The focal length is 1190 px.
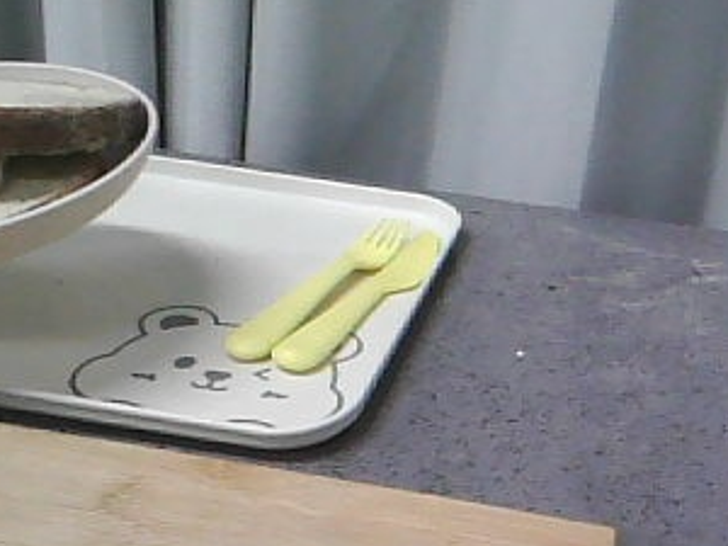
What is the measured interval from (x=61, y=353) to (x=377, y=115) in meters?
0.320

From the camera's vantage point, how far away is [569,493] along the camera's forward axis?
1.514 ft

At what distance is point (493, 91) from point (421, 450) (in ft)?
1.099

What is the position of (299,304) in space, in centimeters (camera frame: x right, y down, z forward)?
(-3.0, 1.5, 57.9)

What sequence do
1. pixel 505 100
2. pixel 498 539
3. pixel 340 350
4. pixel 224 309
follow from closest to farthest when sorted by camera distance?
pixel 498 539
pixel 340 350
pixel 224 309
pixel 505 100

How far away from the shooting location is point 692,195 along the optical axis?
740mm

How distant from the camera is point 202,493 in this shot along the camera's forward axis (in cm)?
42.9

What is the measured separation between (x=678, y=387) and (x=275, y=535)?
222 millimetres

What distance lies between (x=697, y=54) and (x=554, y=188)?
4.84 inches

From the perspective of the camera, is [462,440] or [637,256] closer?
[462,440]

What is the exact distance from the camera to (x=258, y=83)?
77.2 centimetres

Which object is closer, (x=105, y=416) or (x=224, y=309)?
(x=105, y=416)

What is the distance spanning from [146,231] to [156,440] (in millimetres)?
207

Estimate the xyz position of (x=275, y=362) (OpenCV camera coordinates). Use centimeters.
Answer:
(-3.9, 4.0, 53.9)

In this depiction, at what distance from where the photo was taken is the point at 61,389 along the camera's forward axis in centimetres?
51.8

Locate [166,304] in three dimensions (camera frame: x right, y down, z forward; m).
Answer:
(-0.094, 0.015, 0.591)

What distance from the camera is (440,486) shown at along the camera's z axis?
0.465 meters

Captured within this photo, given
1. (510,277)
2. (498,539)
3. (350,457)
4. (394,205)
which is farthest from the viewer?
(394,205)

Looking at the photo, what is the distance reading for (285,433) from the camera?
0.476 metres

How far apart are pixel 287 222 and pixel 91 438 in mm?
253

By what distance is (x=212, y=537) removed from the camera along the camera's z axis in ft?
1.340

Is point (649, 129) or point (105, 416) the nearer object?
point (105, 416)

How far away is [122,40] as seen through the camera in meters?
0.773
